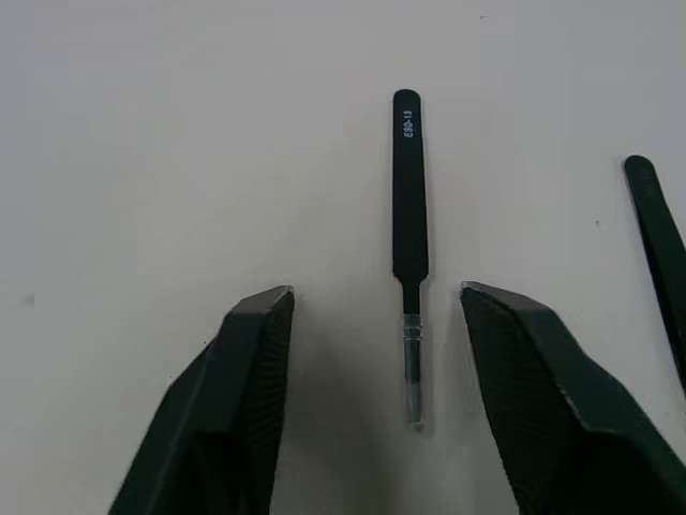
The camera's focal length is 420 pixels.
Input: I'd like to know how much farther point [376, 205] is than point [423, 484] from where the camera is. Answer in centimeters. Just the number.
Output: 4
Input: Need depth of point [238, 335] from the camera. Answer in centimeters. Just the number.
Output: 7
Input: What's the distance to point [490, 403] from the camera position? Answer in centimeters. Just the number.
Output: 9
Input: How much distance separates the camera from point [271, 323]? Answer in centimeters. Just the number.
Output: 7
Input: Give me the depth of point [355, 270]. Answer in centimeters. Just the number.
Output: 11
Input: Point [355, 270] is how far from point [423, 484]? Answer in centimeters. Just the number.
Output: 5
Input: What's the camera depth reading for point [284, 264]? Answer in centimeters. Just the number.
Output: 11
